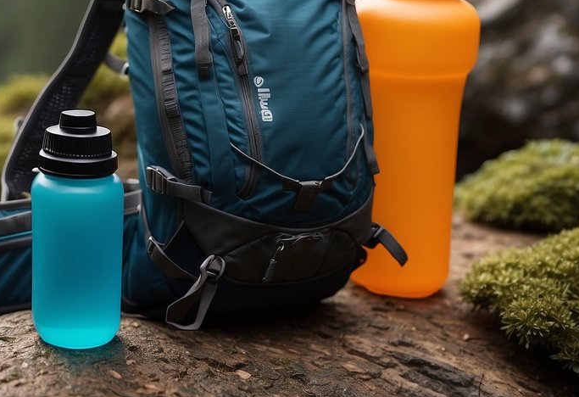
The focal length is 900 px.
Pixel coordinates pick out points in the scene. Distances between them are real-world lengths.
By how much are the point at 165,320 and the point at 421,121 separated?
1095 millimetres

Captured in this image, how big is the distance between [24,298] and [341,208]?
3.43 ft

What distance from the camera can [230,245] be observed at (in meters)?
2.57

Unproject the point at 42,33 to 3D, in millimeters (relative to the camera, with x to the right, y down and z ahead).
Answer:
(-5067, -3382, 18120)

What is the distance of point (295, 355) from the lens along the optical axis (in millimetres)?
2727

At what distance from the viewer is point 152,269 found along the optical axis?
2.67 meters

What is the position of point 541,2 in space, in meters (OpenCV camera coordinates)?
(1.54, -1.21, 5.58)

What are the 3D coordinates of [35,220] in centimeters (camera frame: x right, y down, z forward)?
(-67, 6, 236)

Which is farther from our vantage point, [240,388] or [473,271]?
[473,271]

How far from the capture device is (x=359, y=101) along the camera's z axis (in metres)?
2.80

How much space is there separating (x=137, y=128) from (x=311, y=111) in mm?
515

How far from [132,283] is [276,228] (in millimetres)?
481

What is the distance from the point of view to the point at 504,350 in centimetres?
303

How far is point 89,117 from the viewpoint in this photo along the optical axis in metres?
2.29

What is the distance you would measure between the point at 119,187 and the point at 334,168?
25.8 inches

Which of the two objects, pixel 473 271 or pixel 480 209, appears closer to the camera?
pixel 473 271

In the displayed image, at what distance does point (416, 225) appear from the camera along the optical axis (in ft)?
10.3

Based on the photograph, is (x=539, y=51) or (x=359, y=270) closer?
(x=359, y=270)

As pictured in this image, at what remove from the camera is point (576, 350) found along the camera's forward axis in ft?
9.40

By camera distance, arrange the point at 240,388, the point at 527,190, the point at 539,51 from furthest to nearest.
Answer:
the point at 539,51, the point at 527,190, the point at 240,388

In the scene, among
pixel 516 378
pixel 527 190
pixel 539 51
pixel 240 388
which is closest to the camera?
pixel 240 388

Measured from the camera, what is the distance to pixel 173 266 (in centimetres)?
261

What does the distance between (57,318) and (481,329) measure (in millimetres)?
1472
